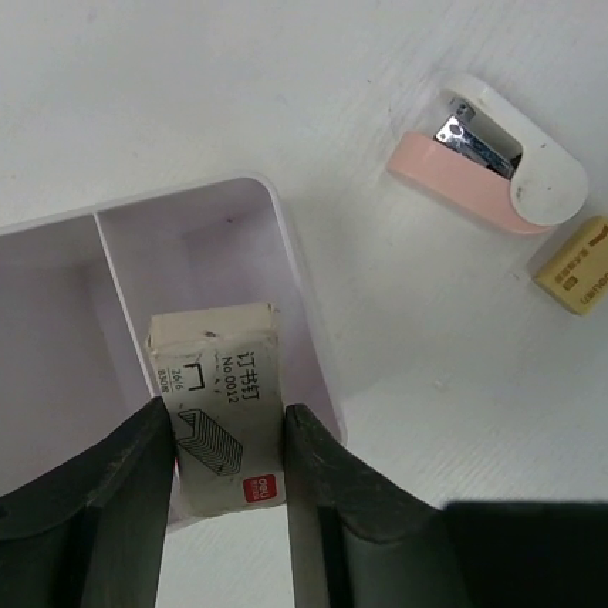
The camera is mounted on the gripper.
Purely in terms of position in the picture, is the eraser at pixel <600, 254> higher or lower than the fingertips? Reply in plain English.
In the picture, the eraser at pixel <600, 254> appears higher than the fingertips.
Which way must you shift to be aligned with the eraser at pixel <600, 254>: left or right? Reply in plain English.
Confirmed: right.
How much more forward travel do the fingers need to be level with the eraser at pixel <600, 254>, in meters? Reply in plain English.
0.077 m more.
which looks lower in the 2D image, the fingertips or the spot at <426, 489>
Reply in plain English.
In the 2D image, the spot at <426, 489> appears lower than the fingertips.
